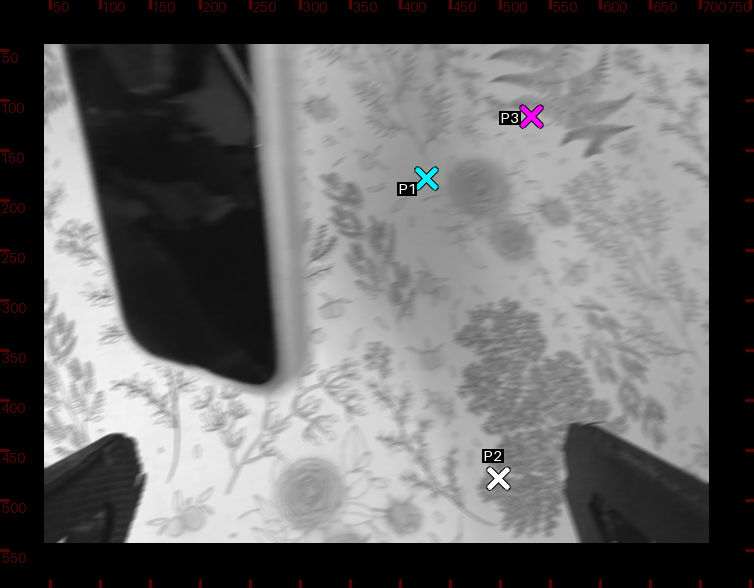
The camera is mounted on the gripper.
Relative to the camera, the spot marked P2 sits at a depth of 274 mm.
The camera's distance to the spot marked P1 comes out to 300 mm.
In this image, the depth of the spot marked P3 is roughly 325 mm.
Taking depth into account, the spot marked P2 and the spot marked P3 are 246 mm apart.
